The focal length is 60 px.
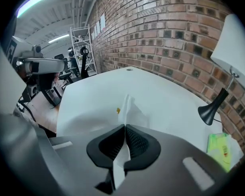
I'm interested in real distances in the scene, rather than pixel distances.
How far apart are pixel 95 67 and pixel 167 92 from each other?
243.3 cm

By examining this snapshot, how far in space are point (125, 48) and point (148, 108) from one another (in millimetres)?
654

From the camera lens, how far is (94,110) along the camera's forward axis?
19.1 cm

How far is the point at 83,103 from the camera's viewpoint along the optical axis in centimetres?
21.7

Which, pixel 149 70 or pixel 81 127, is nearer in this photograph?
pixel 81 127

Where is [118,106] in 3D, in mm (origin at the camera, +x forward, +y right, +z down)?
(201, -15, 28)

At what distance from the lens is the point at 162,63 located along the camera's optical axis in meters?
0.322

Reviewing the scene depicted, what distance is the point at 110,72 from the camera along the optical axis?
457 millimetres

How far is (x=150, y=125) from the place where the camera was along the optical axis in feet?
0.475

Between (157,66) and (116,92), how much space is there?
36.0 cm

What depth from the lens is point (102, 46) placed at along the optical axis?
92.8 centimetres

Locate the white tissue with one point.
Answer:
(131, 111)

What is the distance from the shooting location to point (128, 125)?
0.336ft

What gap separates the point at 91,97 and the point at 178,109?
1.123 feet

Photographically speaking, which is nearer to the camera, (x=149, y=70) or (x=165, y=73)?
(x=165, y=73)

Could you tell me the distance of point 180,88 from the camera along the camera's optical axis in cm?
25.9

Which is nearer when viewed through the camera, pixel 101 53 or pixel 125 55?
pixel 125 55

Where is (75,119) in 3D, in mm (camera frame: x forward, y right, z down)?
(163, -155, 72)
